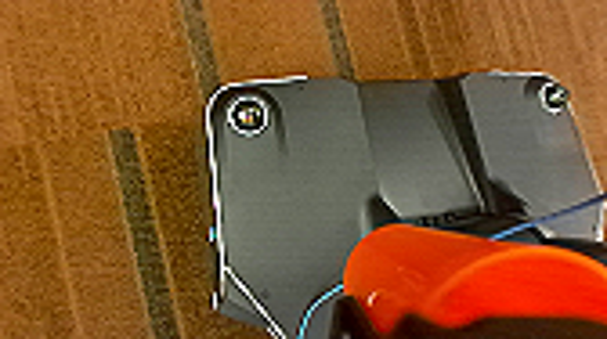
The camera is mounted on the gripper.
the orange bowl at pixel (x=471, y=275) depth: 113 millimeters
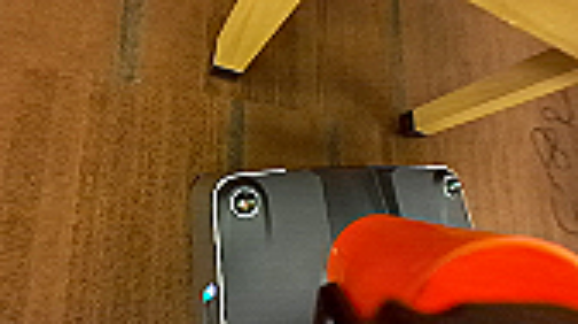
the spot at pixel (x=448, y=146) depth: 1234 millimeters
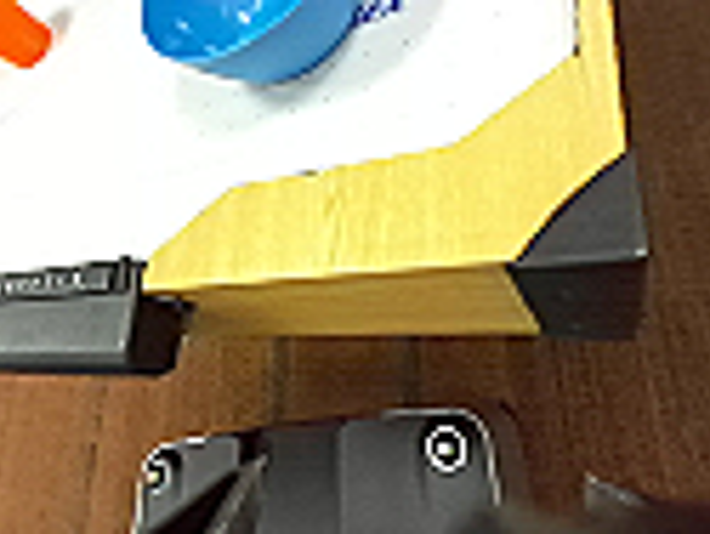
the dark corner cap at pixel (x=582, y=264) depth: 216 millimeters
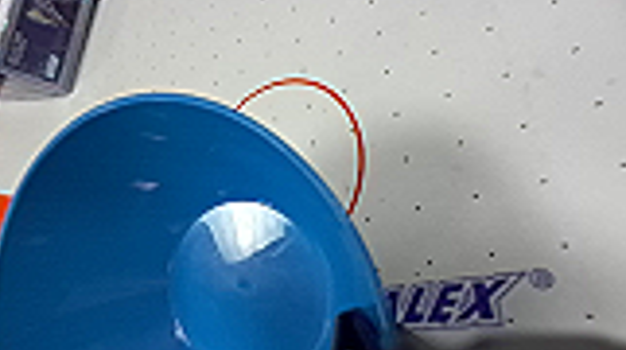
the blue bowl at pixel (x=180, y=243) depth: 185 millimeters
